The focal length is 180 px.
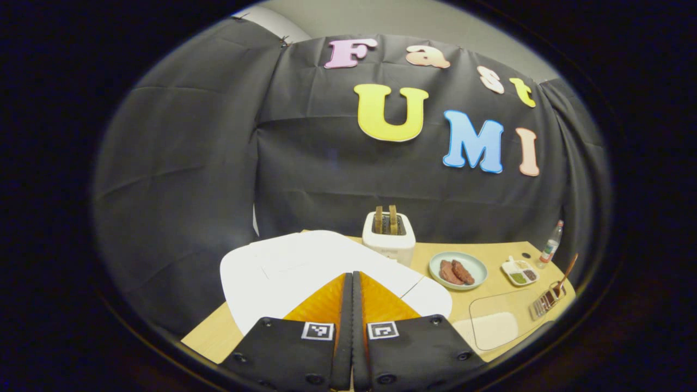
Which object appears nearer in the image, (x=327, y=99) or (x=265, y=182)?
(x=327, y=99)

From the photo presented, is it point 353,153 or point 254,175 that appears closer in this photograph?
point 353,153

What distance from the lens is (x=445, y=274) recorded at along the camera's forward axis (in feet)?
1.487

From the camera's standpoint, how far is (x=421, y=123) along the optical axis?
0.682 metres

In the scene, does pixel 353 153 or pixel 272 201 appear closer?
pixel 353 153

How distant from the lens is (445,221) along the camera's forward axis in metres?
0.792

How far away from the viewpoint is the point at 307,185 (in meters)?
0.844

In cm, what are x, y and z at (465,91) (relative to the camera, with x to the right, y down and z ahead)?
(60.3, -63.1, 57.9)

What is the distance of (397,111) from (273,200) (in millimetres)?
823

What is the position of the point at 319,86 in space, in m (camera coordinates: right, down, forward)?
(-0.163, -0.687, 0.748)

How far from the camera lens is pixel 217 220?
2.162 ft

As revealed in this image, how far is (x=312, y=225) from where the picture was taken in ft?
2.930

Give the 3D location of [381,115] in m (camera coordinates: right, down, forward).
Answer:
(0.148, -0.433, 0.711)

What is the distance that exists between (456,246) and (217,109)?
1360 mm

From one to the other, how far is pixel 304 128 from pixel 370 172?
421mm

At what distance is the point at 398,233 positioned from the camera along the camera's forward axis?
47.3 cm

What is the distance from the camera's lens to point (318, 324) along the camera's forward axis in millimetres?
64

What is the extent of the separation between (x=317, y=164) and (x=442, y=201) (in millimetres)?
645

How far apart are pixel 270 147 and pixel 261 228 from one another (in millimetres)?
550

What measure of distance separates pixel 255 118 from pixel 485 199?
136.8 cm

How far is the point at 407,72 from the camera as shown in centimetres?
63.7
